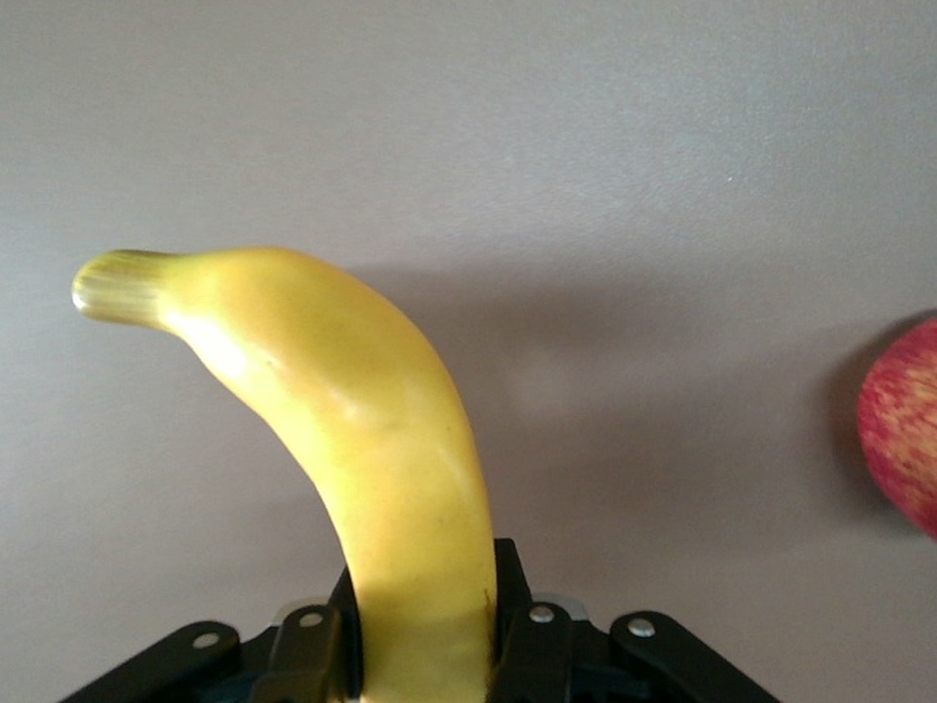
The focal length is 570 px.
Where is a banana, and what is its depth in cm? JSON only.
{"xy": [303, 343], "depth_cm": 11.3}
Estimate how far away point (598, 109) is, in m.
0.171
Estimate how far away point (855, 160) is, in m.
0.165
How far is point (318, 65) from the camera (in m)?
0.178
